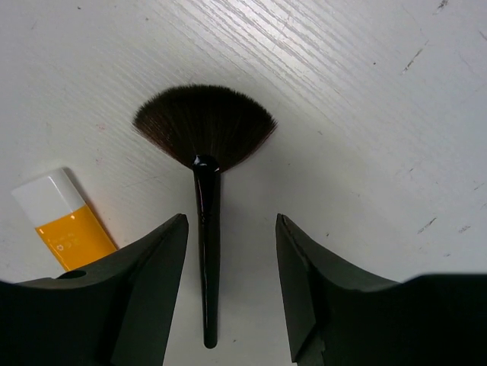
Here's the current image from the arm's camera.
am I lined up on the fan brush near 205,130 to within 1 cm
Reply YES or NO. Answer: NO
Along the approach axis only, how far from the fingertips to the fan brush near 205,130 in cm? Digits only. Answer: 4.7
